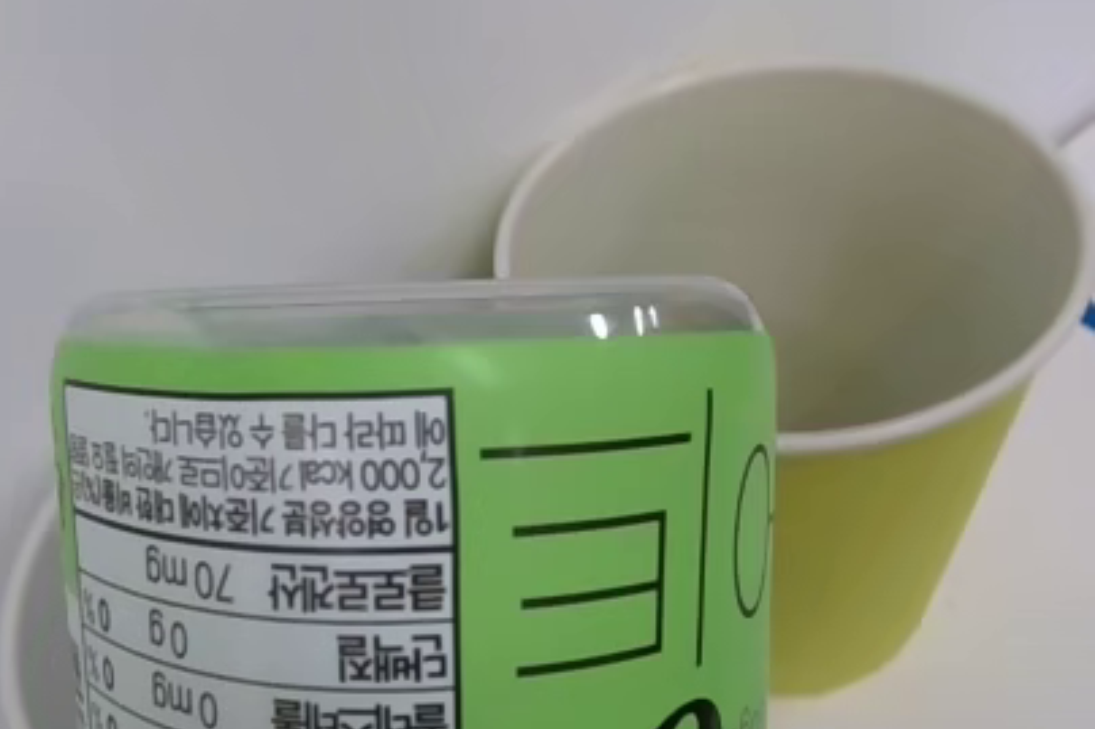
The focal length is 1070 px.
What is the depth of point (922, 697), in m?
0.499
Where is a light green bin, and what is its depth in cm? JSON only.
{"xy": [852, 348], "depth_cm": 48.4}
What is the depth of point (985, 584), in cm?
53.4
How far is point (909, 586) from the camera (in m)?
0.425
